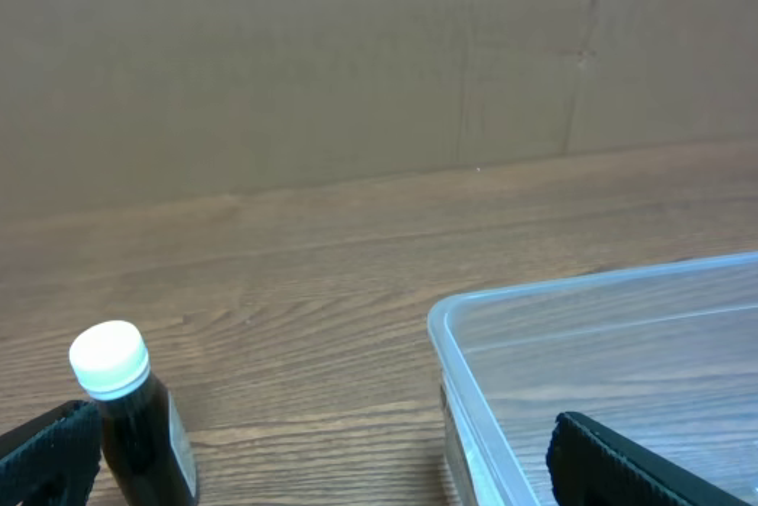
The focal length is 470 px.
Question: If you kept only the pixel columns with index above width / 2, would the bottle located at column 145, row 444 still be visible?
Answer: No.

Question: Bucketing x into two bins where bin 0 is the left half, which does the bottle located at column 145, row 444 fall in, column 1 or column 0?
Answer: Column 0.

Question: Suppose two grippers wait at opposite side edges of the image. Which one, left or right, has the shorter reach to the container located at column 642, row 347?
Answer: Right.

